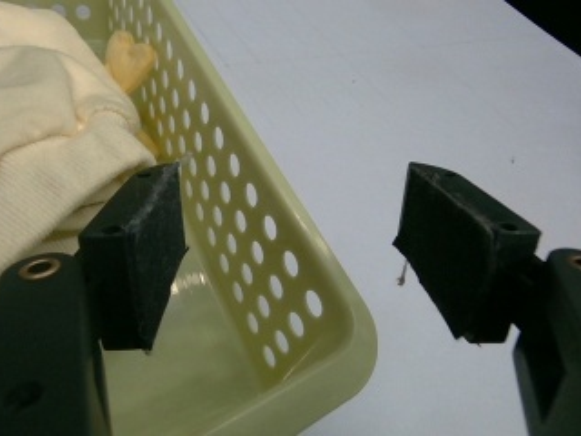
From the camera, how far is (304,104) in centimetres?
31.0

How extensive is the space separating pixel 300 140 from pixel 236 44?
11.7 centimetres

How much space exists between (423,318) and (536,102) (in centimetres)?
34.1

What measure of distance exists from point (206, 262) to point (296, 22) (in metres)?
0.29

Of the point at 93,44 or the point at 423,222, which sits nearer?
the point at 423,222

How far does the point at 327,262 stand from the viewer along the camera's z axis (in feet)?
0.42

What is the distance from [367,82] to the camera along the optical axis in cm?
35.8

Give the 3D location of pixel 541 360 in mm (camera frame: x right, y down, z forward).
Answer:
(43, 25, 70)

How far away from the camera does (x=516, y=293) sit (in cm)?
8.2

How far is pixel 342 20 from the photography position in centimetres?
41.5

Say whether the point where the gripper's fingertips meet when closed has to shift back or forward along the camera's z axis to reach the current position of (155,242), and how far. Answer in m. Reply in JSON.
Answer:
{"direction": "back", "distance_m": 0.022}

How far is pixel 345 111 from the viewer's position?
1.056 ft

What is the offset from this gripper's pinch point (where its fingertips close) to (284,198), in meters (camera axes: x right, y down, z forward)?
(-0.002, -0.002, 0.031)

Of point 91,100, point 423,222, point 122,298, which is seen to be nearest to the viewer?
point 122,298

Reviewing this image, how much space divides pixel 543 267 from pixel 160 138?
197 millimetres

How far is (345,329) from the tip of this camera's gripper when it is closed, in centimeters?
4.4

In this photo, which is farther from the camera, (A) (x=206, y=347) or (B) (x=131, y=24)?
(B) (x=131, y=24)

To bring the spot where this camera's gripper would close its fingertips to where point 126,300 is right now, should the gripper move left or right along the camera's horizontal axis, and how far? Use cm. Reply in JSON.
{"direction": "left", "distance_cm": 3.2}

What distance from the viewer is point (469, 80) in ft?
1.39

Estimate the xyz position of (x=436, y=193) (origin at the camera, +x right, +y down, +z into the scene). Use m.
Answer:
(0.035, -0.006, 0.097)

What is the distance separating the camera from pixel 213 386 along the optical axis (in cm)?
17.2

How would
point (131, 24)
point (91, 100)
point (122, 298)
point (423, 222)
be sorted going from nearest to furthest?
point (122, 298)
point (423, 222)
point (91, 100)
point (131, 24)

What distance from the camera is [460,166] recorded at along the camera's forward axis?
1.065ft

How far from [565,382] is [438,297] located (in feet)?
0.12

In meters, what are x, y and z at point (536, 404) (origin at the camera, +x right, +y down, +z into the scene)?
(0.042, 0.032, 0.069)

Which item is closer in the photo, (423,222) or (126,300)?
(126,300)
